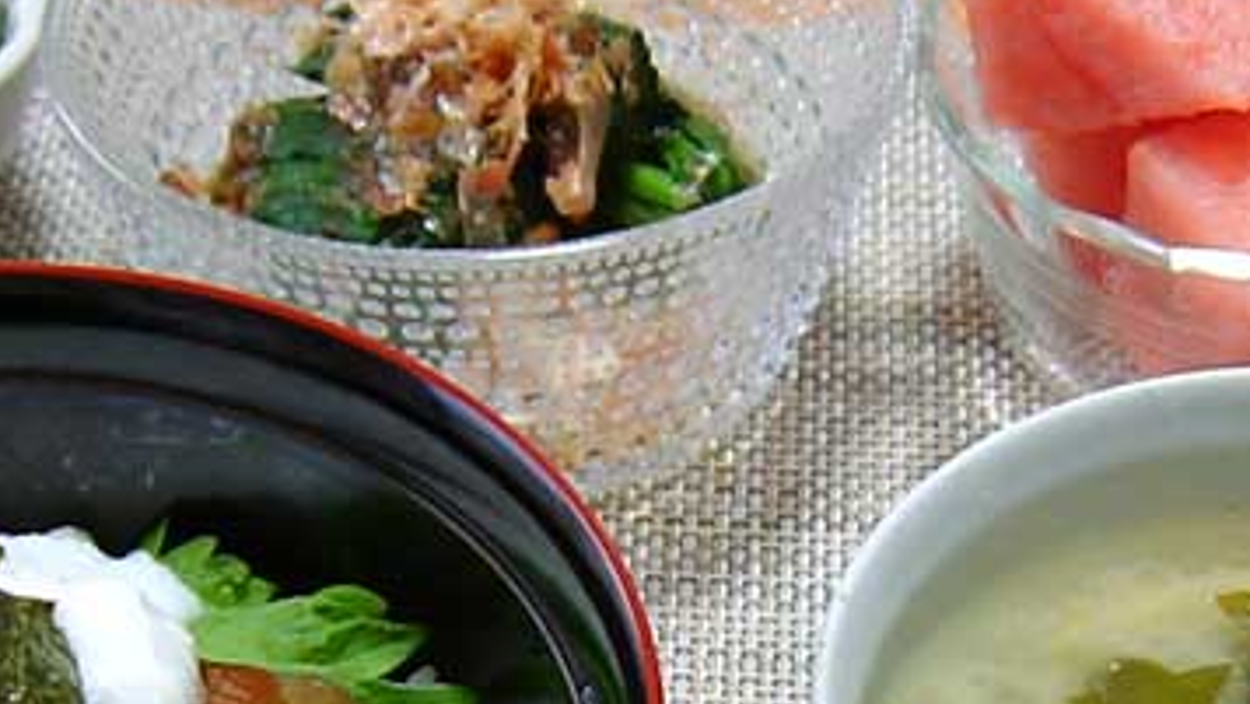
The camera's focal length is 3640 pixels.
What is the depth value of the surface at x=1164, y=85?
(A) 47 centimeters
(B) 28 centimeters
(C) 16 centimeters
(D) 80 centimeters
A
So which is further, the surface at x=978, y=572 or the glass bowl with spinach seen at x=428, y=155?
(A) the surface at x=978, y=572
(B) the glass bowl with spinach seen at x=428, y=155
B
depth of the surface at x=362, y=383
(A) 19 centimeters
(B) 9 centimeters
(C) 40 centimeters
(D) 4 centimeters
C
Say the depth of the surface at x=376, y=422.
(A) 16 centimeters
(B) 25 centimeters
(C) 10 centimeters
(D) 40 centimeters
D
